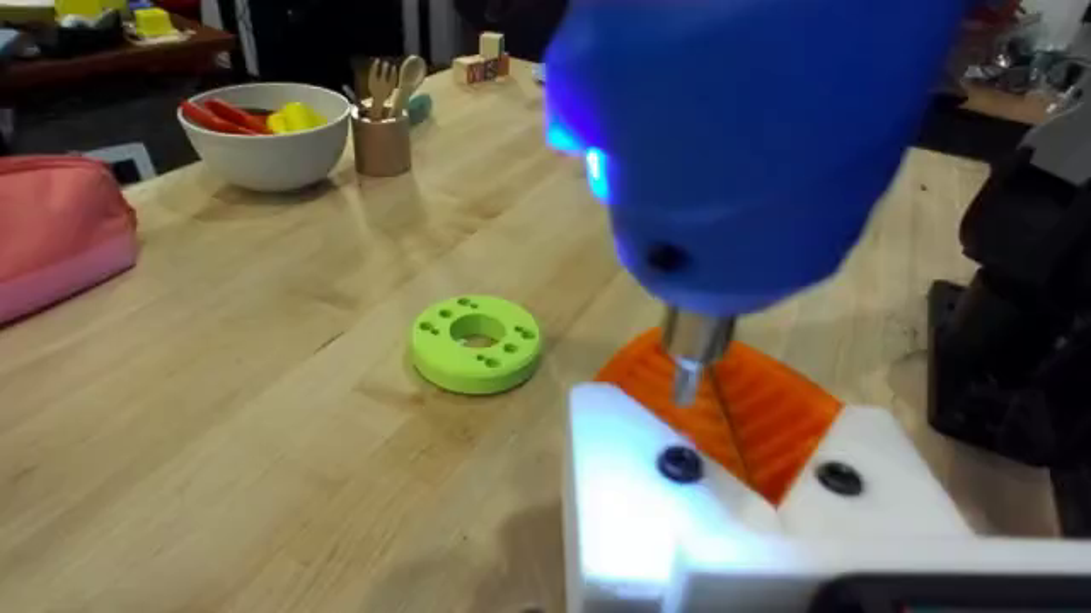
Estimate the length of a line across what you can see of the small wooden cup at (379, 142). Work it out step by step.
Physical size ≈ 5.6 cm
Edges: (353, 142), (409, 142)
Size in the image = 409 - 353 = 56 px
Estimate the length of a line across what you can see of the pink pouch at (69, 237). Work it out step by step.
Physical size ≈ 10.3 cm
Edges: (69, 157), (69, 295)
Size in the image = 295 - 157 = 138 px
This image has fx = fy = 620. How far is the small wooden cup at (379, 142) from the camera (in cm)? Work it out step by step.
Distance from the camera = focal length * physical size / size in the image = 620 * 5.6 / 56 = 62.0 cm
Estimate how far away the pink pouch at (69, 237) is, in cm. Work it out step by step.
Distance from the camera = focal length * physical size / size in the image = 620 * 10.3 / 138 = 46.3 cm
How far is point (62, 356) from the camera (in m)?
0.401
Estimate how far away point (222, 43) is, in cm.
139.0
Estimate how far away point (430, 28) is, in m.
3.128
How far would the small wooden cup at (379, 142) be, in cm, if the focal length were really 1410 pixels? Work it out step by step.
Distance from the camera = focal length * physical size / size in the image = 1410 * 5.6 / 56 = 141.0 cm
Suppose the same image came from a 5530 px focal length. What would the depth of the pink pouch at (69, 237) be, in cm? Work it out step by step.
Distance from the camera = focal length * physical size / size in the image = 5530 * 10.3 / 138 = 412.7 cm
